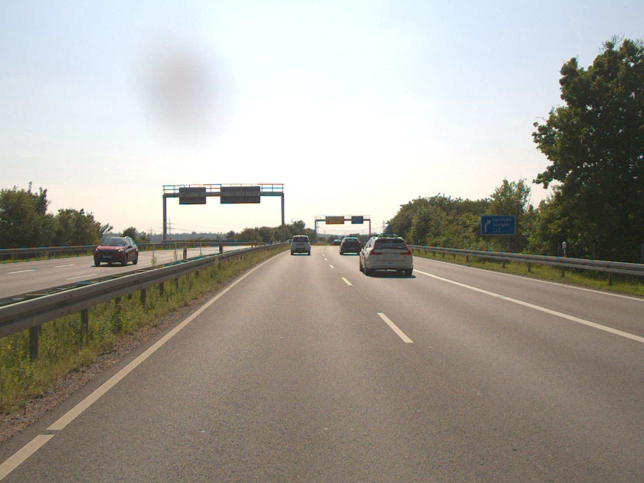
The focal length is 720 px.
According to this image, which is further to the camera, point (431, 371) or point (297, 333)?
point (297, 333)

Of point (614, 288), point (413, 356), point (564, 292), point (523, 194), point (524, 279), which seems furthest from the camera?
point (523, 194)

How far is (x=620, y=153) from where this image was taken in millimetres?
28086

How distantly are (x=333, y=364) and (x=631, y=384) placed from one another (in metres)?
3.23

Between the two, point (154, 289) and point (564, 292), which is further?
point (564, 292)

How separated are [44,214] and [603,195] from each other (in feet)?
151

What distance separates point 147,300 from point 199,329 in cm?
397

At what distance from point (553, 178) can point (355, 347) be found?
79.2 ft

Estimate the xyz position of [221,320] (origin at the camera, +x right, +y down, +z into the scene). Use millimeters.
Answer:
(-1785, 1343, 12715)

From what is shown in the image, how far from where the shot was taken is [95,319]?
443 inches

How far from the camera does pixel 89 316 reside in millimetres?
10880

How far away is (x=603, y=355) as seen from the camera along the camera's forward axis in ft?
30.7

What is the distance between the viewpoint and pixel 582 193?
28575 millimetres

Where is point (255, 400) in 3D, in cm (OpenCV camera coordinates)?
(-61, 140, 662)

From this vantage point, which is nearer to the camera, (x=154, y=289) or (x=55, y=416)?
(x=55, y=416)

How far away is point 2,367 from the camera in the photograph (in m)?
7.82

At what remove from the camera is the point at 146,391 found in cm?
688

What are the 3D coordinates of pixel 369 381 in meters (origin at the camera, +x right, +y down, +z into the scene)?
(0.50, 1.41, 7.56)

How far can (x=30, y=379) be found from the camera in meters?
7.07

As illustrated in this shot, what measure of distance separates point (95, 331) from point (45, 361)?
1.58 meters

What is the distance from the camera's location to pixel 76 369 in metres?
8.09

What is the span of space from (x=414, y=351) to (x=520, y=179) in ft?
125

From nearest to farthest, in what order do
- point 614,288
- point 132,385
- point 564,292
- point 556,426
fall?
1. point 556,426
2. point 132,385
3. point 564,292
4. point 614,288
